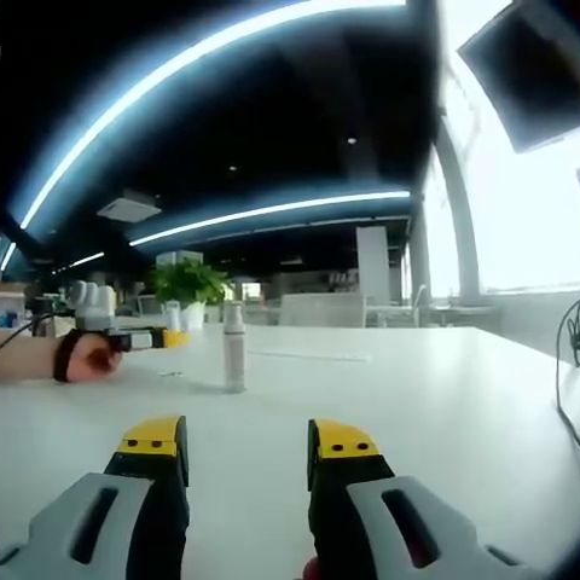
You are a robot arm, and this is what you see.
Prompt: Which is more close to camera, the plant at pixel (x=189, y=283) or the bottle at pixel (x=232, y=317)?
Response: The bottle.

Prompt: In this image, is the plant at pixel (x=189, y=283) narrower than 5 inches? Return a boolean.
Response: False

